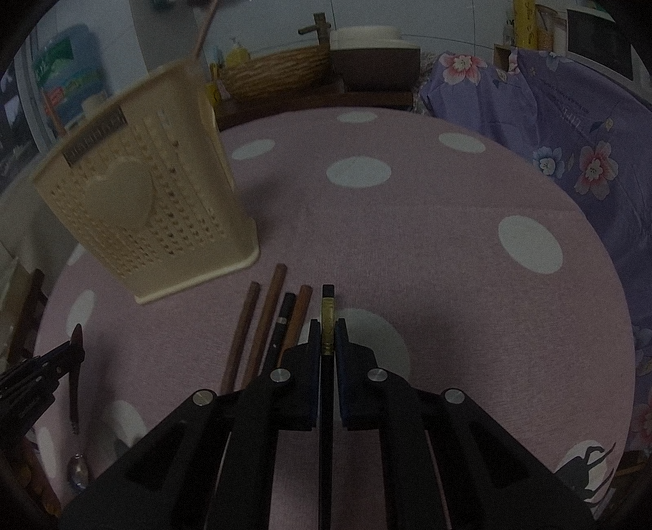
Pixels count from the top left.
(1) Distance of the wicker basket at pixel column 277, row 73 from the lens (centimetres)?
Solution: 52.6 centimetres
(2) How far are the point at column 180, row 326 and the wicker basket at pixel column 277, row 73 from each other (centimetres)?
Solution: 66.6 centimetres
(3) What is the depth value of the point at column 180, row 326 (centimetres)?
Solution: 16.2 centimetres
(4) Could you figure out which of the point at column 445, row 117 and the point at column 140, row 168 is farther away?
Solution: the point at column 445, row 117
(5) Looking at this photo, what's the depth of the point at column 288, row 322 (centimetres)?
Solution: 15.0 centimetres
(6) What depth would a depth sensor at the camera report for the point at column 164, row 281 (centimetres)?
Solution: 17.5 centimetres
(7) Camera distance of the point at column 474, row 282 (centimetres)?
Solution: 15.1 centimetres
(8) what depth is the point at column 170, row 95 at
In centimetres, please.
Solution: 8.5 centimetres
